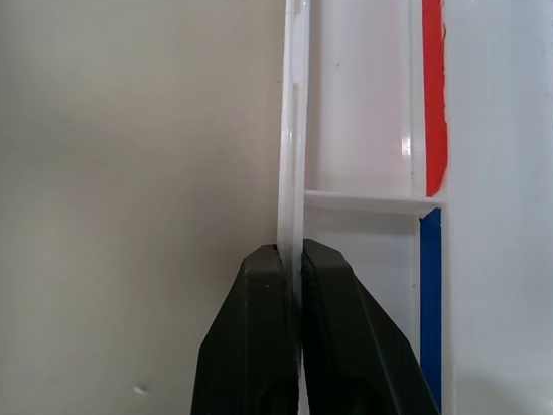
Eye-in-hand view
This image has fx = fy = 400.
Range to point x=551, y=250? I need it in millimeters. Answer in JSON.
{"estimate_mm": 111}
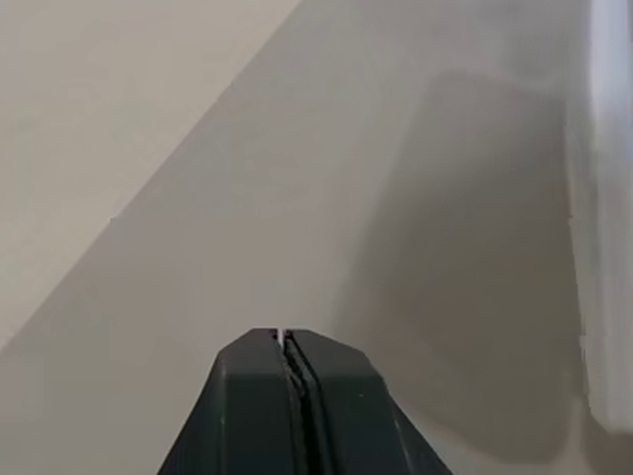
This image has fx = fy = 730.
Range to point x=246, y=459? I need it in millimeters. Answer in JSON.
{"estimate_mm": 63}
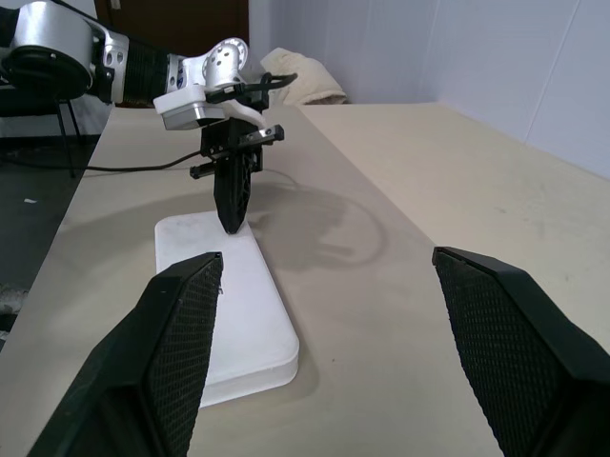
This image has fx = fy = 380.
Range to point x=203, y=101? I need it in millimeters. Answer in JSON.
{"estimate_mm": 289}
